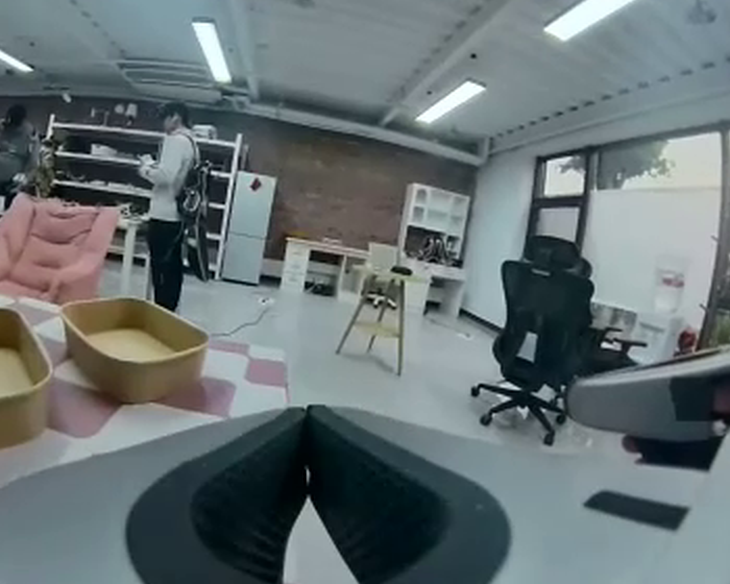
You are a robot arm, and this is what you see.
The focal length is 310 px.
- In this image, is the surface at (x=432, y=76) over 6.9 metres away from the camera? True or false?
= False.
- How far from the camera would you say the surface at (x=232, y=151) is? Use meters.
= 3.95
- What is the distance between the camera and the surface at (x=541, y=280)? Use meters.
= 1.70
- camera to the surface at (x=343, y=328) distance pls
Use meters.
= 3.33
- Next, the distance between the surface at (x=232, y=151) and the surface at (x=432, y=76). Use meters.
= 2.84
